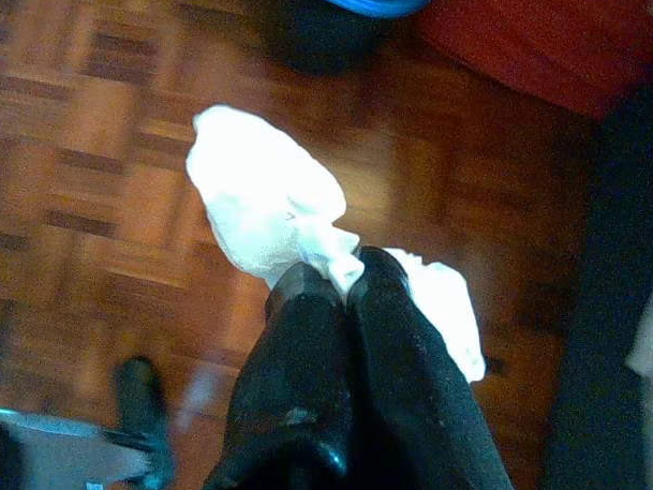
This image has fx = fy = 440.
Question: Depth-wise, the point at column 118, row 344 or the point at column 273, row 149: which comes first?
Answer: The point at column 273, row 149.

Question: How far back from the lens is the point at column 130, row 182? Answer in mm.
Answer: 673mm.

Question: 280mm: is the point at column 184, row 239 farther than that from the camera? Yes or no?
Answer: Yes.

